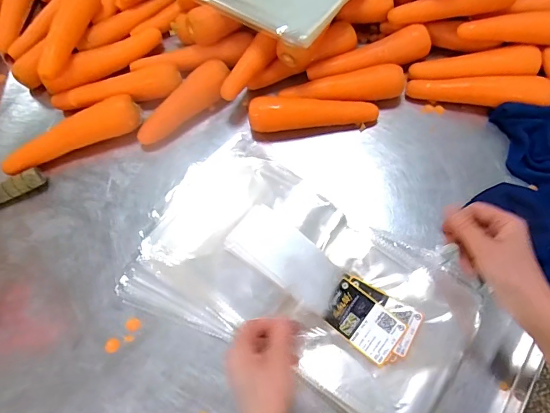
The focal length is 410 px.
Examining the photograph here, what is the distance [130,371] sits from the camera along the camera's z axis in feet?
1.706

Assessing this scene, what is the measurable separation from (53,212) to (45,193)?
34 millimetres

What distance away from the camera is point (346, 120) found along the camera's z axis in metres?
0.605

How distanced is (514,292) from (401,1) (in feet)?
1.672

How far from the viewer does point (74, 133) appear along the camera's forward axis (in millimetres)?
600

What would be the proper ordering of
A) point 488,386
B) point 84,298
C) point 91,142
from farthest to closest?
point 91,142 → point 84,298 → point 488,386

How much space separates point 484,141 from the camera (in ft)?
1.941

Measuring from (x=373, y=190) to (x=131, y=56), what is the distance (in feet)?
1.402

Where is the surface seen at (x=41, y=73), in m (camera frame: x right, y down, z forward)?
(-0.328, -0.187, 0.602)

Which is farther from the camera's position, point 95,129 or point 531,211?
point 95,129

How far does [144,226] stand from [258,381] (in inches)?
11.13

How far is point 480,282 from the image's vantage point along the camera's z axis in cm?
39.9

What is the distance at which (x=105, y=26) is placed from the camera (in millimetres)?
670

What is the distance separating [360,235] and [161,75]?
1.232 feet

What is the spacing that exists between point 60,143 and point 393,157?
0.474m

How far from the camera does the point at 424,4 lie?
0.600 meters

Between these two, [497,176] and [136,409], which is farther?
[497,176]

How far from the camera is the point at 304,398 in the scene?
0.507 meters

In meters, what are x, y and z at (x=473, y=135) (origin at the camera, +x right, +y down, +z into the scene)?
(0.295, -0.105, 0.595)

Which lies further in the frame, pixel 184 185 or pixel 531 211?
pixel 184 185

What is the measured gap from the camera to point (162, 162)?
2.019ft

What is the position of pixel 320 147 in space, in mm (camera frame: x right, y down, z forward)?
(67, -86, 597)

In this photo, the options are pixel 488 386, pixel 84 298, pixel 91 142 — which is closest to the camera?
pixel 488 386
